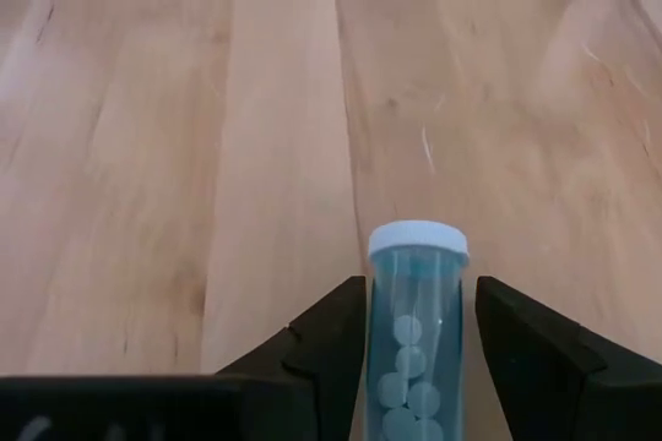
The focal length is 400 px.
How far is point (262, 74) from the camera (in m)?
0.16
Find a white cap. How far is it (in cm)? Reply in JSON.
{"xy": [403, 233], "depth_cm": 9.9}
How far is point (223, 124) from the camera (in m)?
0.15
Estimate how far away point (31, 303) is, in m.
0.12
